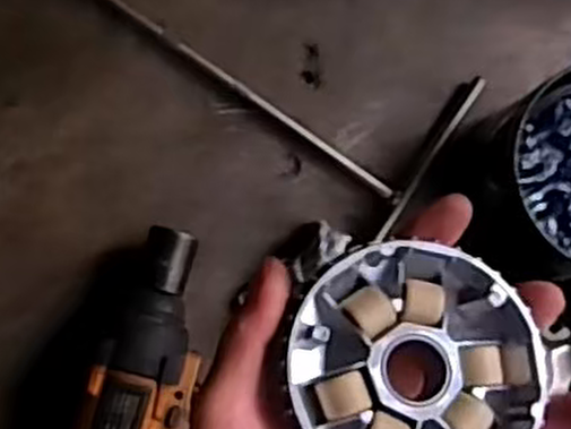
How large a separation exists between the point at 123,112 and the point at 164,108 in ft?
0.087

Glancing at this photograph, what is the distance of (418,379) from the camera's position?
13.68 inches

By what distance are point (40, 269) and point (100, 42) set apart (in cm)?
15.1

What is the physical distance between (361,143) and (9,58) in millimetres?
233

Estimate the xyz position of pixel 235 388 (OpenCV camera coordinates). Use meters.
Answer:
(-0.018, 0.063, 0.320)

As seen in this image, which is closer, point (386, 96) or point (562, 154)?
point (562, 154)

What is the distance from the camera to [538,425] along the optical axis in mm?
328

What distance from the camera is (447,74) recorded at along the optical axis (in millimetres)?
617

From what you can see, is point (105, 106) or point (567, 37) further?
point (567, 37)

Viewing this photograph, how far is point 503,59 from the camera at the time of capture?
2.042 feet

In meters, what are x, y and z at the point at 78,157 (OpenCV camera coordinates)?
(-0.133, -0.037, 0.564)

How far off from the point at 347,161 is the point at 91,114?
17.0 cm

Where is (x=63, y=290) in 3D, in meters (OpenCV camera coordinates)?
(-0.143, 0.049, 0.564)

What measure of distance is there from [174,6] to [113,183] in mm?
121

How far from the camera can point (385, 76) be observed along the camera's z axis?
2.006 feet

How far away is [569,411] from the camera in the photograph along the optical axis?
0.331 m

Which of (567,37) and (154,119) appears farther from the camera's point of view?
(567,37)

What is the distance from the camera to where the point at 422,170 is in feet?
1.994

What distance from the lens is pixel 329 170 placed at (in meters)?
0.597

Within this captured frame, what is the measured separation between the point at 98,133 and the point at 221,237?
10.4 cm

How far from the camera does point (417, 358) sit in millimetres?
347
